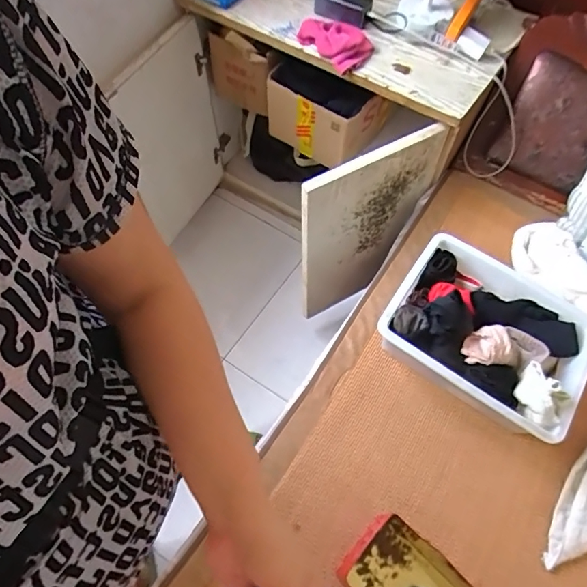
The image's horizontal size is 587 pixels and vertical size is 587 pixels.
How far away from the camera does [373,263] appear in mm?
1300

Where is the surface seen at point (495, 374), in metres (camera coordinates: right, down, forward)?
(0.361, 0.144, 0.807)

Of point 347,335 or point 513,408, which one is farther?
point 347,335

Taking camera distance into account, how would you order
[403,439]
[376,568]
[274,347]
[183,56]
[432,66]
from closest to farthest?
[376,568]
[403,439]
[432,66]
[183,56]
[274,347]

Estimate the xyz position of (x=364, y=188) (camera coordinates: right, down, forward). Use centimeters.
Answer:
(15.4, -22.9, 99.0)

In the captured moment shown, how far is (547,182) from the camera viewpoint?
3.502 ft

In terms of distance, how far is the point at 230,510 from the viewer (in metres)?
0.347

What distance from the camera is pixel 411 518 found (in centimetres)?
78.9

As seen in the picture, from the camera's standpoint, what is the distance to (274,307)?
55.74 inches

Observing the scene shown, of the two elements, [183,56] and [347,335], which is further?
[183,56]

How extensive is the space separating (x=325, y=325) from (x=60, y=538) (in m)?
1.098

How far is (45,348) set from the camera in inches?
8.53

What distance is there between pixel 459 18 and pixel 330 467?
1004mm

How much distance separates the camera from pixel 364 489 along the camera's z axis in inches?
31.61

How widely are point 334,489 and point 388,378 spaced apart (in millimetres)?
229

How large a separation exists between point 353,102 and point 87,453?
96.9 centimetres

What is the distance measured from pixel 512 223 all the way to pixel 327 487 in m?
0.732

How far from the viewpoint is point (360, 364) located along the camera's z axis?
2.936ft

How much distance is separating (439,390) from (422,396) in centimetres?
3.8

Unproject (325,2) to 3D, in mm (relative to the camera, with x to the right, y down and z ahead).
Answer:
(78, -700, 1089)

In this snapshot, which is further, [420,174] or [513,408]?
[420,174]

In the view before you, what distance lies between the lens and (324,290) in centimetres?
131.1

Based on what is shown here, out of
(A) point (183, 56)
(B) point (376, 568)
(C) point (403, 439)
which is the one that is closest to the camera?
(B) point (376, 568)
